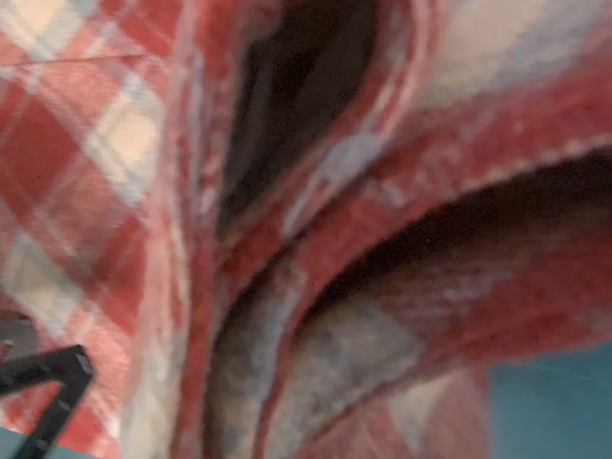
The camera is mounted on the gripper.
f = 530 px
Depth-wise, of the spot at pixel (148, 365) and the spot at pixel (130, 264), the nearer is the spot at pixel (148, 365).
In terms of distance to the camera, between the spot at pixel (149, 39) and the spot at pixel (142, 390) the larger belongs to the spot at pixel (149, 39).
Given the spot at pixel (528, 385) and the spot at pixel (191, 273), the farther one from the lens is the spot at pixel (528, 385).
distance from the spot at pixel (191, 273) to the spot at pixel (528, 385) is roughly 21 cm
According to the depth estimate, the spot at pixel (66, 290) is 25 cm from the camera.
